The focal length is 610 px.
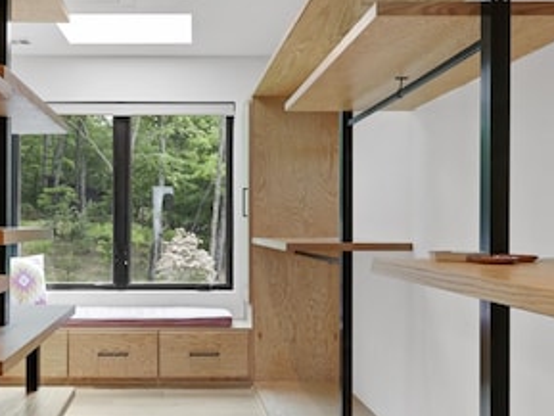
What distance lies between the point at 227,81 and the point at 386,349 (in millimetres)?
2384

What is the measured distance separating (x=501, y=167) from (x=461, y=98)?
1.12m

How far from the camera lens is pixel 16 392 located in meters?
2.30

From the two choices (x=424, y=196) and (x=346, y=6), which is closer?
(x=346, y=6)

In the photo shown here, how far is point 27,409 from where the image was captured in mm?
2086

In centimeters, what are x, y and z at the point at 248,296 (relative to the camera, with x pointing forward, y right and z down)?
(417, -21, 61)

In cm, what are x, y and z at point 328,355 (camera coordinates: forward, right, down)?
(405, 31, 97)

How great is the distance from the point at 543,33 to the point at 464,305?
1.00m

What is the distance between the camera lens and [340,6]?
2161 mm

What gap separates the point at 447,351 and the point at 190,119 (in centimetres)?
290

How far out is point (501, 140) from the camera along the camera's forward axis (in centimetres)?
131

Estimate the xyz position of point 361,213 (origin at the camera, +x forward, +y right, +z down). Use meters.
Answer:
(3.60, 0.45, 0.04)

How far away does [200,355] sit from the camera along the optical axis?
3.89m

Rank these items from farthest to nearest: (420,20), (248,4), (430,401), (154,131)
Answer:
(154,131) → (248,4) → (430,401) → (420,20)

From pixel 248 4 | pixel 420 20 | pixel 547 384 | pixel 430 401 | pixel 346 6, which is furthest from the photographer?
pixel 248 4

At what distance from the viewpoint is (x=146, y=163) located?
4637mm

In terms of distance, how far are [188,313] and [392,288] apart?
5.26ft

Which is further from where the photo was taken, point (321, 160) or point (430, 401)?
point (321, 160)

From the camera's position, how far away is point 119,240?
456 centimetres

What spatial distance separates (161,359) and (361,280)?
4.48ft

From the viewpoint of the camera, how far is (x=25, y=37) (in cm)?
388

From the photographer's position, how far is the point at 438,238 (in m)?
2.55
